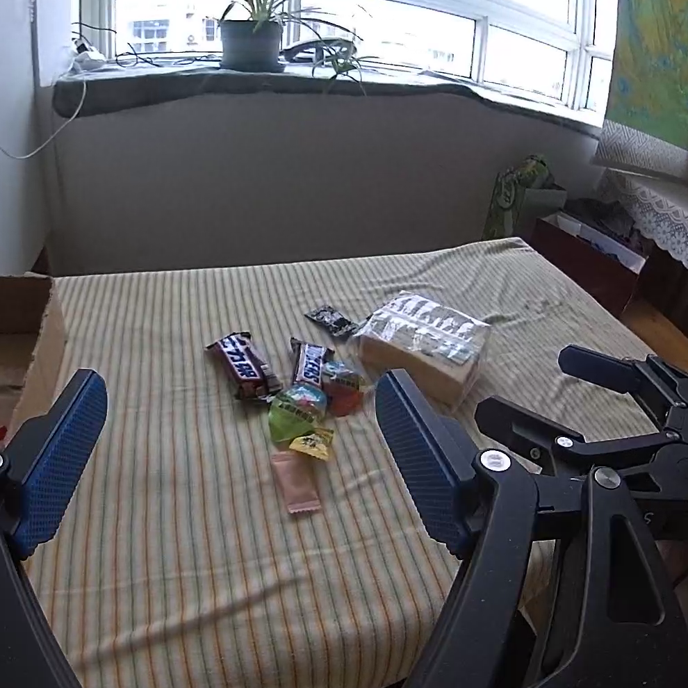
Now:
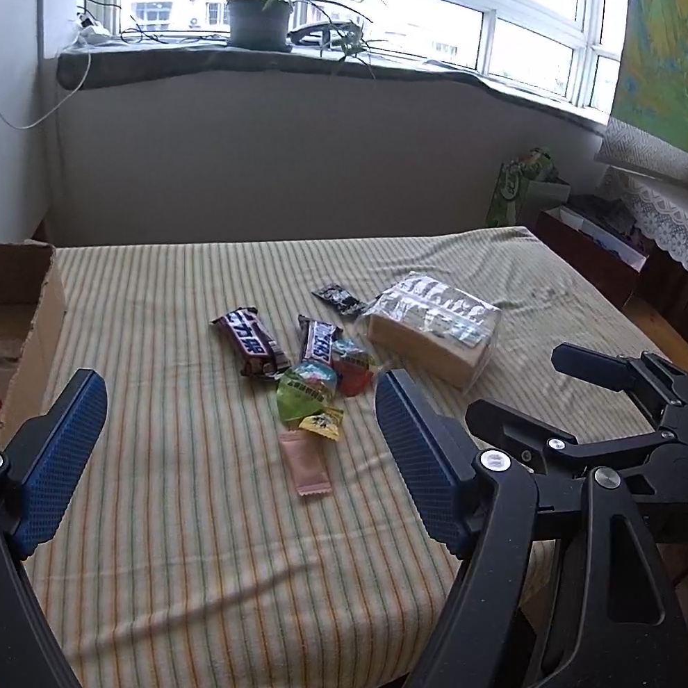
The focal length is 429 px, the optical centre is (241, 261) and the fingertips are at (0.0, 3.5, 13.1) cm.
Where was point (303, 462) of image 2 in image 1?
[293, 481]
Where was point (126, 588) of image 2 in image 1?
[126, 602]
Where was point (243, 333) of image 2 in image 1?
[236, 358]
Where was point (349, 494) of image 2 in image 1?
[339, 511]
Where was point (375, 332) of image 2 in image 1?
[366, 352]
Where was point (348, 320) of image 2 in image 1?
[339, 341]
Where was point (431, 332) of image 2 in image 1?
[420, 351]
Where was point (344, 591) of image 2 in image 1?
[332, 603]
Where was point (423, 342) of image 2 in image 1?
[413, 360]
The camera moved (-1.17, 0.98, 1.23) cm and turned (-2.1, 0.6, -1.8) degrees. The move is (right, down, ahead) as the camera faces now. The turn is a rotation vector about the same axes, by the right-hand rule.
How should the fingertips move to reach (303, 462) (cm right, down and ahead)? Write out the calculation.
In image 1: (293, 481)
Lens distortion: noticeable, but triangulation still works here
Without the rotation = (293, 481) rotated by (2.1, -0.6, 1.8) degrees = (281, 463)
Shift in x = 281 - 303 = -22 px
Pixels from centre = 281 - 241 = 40 px
Depth = (focal length * move right - pixels from centre * move ahead) / shift = (429 * (-1.17) - 40 * 1.23) / (-22) = (-501.93 - 49.2) / (-22) = -551.13 / (-22) = 25.1 cm
Right of the camera ~ 3.9 cm
Down from the camera ~ 12.9 cm
Offset = (right, down, depth) - fingertips = (3.9, 12.9, 25.1) - (0.0, 3.5, 13.1) = (3.9, 9.4, 12.0) cm
Between the fingers? no
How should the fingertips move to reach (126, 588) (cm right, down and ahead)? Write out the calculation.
In image 1: (126, 602)
Lens distortion: too large to triangulate
Depth by eye ~ 16.7 cm
Right of the camera ~ -5.9 cm
Down from the camera ~ 16.8 cm
Offset = (right, down, depth) - fingertips = (-5.9, 16.8, 16.7) - (0.0, 3.5, 13.1) = (-5.9, 13.3, 3.6) cm
Between the fingers? no
